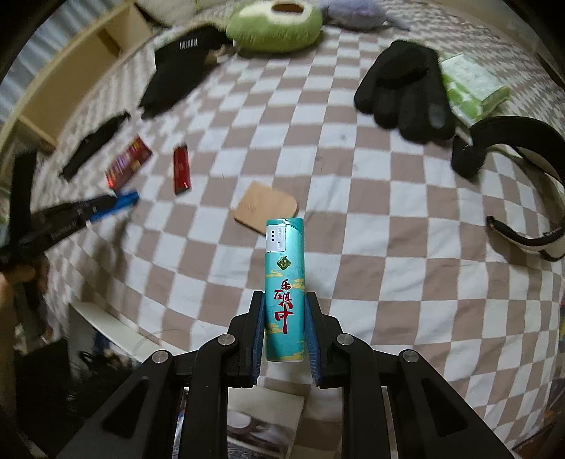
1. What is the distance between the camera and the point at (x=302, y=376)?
6.0in
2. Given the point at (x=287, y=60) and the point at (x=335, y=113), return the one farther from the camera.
the point at (x=287, y=60)
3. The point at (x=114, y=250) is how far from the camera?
9.4in
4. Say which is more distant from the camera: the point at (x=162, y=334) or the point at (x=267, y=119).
the point at (x=267, y=119)
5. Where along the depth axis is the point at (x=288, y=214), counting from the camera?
7.6in
